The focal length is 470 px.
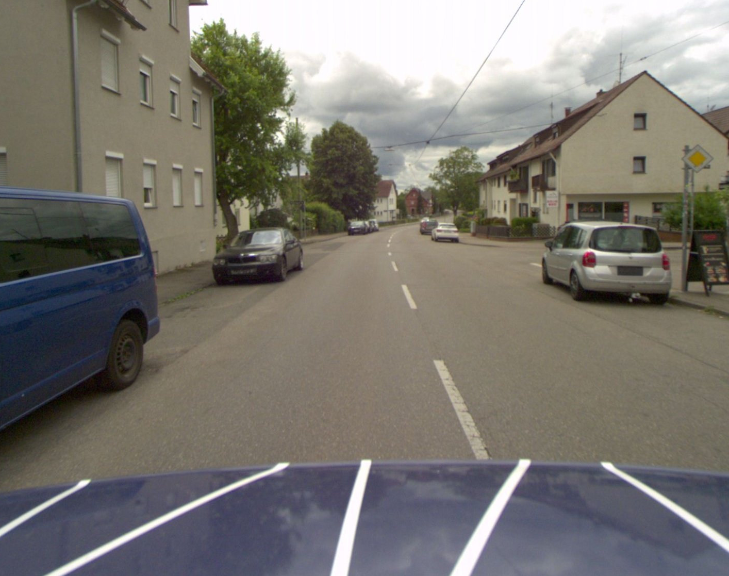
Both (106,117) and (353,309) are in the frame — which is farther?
(106,117)

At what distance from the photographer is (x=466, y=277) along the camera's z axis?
1384 centimetres

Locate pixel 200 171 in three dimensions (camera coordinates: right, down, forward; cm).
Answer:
(-615, -439, 1723)

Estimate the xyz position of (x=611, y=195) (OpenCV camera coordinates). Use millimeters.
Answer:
(16437, -6233, 30607)

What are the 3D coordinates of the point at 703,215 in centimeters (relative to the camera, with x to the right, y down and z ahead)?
(1746, -375, 2375)

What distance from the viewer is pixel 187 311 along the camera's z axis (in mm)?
9708

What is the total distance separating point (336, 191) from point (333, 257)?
1721 inches

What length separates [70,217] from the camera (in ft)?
13.4

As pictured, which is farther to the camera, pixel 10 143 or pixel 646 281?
pixel 10 143

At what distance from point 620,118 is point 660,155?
3.45 meters

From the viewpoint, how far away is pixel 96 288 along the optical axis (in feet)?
14.0

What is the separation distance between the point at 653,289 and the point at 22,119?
43.0 feet

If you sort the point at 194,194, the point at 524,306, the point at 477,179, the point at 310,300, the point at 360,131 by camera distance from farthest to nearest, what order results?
the point at 477,179 > the point at 360,131 > the point at 194,194 > the point at 310,300 > the point at 524,306

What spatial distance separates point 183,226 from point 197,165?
2.62 meters

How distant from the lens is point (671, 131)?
2845cm

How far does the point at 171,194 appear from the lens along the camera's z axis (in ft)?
49.1

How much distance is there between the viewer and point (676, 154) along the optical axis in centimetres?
2867

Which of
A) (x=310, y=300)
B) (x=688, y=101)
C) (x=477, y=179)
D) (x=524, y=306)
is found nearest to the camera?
(x=524, y=306)

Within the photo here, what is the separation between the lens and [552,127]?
33.7m

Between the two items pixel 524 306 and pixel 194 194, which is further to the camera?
pixel 194 194

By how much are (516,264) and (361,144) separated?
164ft

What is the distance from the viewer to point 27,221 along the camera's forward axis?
3553 millimetres

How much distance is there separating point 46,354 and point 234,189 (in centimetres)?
2824
